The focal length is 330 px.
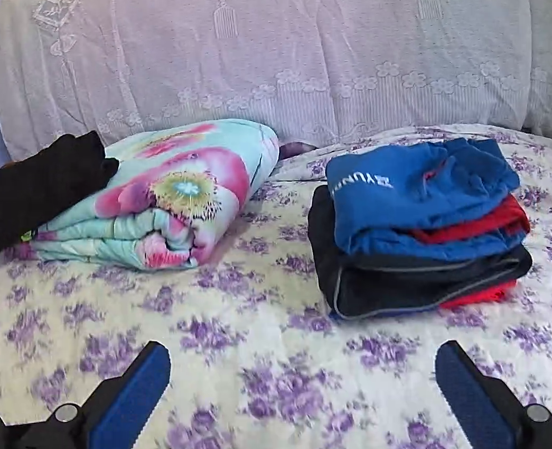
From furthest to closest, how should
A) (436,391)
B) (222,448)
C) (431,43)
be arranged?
1. (431,43)
2. (436,391)
3. (222,448)

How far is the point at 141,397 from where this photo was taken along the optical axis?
8.3cm

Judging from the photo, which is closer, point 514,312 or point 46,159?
point 514,312

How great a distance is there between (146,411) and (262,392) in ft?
0.547

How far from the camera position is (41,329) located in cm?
28.8

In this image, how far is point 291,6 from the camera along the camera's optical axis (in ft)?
1.967

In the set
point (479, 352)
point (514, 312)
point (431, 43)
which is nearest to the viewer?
point (479, 352)

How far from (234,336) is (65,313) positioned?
209mm

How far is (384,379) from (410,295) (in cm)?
8.9

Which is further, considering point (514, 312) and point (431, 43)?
point (431, 43)

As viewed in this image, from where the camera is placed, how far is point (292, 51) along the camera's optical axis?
63.9 centimetres

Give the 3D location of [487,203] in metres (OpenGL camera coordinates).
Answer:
(0.207, 0.025, -0.272)

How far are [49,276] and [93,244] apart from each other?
89 mm

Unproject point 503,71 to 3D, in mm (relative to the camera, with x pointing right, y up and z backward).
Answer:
(481, 350, -526)

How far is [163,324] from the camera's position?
29.1cm

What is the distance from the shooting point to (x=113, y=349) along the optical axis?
259mm

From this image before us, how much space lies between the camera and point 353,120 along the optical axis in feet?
2.241

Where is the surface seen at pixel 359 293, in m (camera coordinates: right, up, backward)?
(0.077, -0.064, -0.291)

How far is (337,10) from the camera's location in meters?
0.589

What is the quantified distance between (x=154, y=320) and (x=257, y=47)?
1.965 ft

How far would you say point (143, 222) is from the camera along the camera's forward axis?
380 millimetres

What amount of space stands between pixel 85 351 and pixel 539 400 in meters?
0.414

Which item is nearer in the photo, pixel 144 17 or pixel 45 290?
pixel 45 290
